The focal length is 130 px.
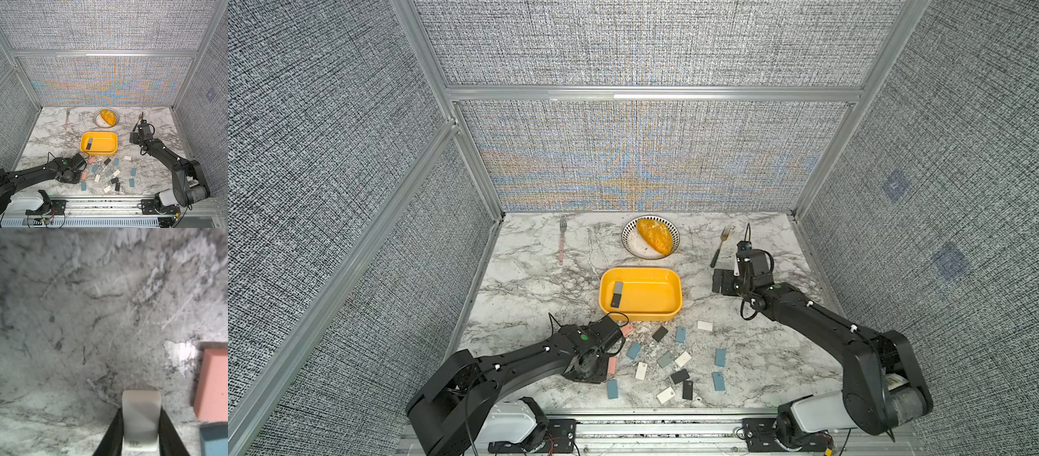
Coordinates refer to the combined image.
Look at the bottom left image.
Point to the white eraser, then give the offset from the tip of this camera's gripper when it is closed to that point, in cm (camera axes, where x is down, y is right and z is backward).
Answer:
(141,423), offset (-0.3, -0.1, 1.3)

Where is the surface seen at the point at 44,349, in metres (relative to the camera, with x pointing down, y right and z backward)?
(0.004, -0.041, -0.087)

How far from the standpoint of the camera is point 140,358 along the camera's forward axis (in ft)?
0.247

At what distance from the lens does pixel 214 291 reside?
55 millimetres

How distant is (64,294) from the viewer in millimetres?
73

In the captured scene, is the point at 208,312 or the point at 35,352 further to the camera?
the point at 35,352

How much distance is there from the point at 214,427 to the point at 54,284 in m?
0.136

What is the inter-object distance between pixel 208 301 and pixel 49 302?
0.271 feet

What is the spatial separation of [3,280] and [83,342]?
1.85 inches

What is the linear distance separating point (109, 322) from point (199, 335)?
1.99 inches

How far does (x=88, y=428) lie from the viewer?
0.104 metres

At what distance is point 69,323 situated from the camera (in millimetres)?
77

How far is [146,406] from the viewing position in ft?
0.252

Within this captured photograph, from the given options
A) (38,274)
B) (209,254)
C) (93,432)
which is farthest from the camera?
(93,432)

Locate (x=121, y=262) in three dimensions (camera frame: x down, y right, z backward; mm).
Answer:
(-35, 4, -61)

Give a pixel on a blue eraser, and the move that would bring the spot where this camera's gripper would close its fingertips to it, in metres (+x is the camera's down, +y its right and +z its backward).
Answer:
(219,442), offset (0.014, 0.054, 0.017)

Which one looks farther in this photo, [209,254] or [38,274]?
[38,274]

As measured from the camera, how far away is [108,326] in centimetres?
7.3

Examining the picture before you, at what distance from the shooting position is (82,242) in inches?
2.45
